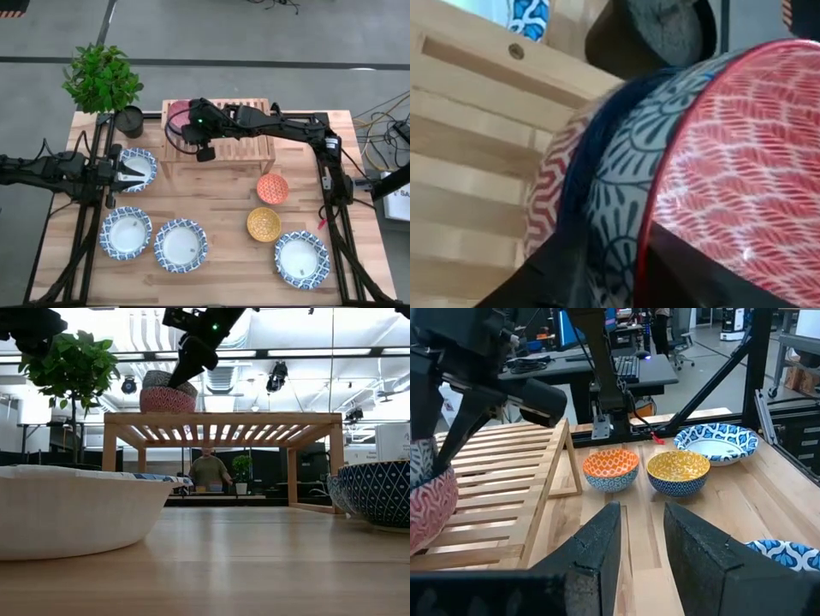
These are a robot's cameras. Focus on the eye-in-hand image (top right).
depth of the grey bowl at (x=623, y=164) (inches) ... 4
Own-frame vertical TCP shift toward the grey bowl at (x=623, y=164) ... up
